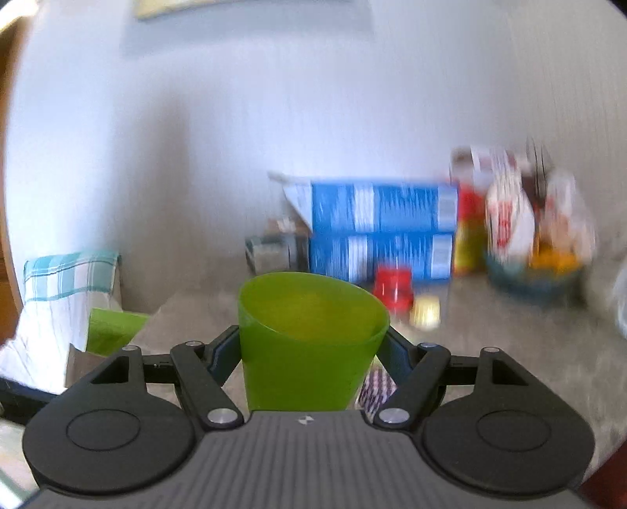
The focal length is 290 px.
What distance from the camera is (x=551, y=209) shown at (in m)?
0.41

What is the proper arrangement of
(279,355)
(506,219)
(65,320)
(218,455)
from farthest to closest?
(65,320) > (506,219) > (279,355) > (218,455)

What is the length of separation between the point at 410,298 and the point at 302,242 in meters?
0.35

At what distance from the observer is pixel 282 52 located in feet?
2.19

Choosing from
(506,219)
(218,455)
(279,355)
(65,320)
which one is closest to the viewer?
(218,455)

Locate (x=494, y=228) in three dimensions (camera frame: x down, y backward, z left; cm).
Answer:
(-6.7, -47.5, -34.9)

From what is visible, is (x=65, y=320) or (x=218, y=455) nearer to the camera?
(x=218, y=455)

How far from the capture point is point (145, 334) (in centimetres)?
37.7

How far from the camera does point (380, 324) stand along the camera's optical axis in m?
0.12

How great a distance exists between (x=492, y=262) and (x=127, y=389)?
1.898ft

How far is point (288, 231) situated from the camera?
568mm

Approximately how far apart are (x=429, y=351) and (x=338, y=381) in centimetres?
3.7

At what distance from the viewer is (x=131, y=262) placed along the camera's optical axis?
0.76 m

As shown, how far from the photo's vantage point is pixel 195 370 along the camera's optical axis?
7.7 cm

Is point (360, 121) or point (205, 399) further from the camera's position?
point (360, 121)

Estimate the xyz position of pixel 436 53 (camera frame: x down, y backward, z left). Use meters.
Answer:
(-0.674, -0.695, -0.402)

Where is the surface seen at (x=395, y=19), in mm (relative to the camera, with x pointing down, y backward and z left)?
(-777, -656, -270)

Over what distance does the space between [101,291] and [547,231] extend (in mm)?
1075

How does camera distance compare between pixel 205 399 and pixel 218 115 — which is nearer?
pixel 205 399

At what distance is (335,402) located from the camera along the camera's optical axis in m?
0.11

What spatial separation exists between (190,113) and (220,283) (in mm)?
486

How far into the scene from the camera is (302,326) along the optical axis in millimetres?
150

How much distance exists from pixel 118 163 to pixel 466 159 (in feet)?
3.37
